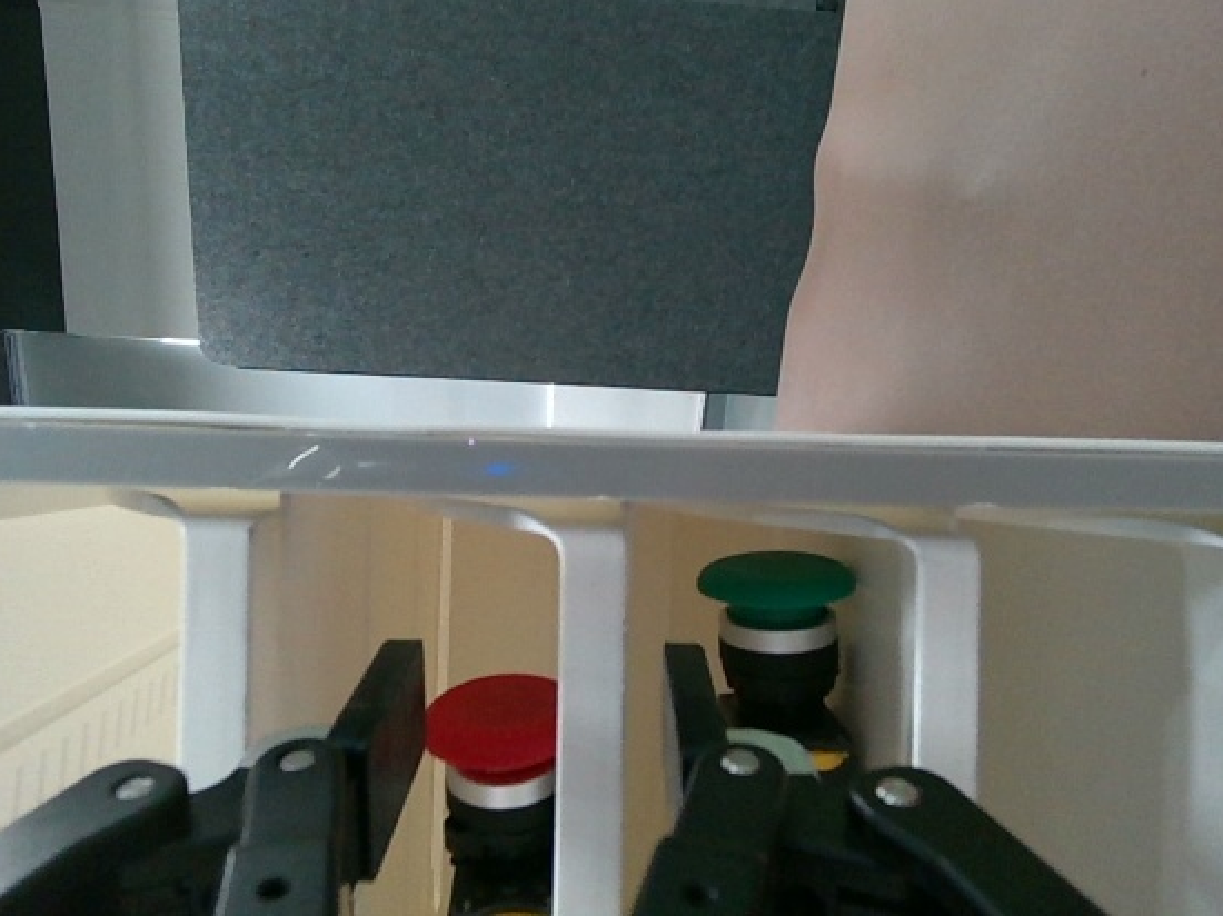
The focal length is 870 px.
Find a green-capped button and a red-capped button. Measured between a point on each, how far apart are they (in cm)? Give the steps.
Green-capped button: at (774, 588), depth ≈ 20.3 cm
Red-capped button: at (492, 725), depth ≈ 19.6 cm
Offset in the image plane ≈ 7.2 cm
Depth offset = 20.3 - 19.6 = 0.7 cm
Distance = √(offset in the image plane² + depth offset²) = √(7.2² + 0.7²) = 7.2 cm
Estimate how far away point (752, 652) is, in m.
0.204
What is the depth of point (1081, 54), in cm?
27.9
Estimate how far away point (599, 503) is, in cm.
15.5
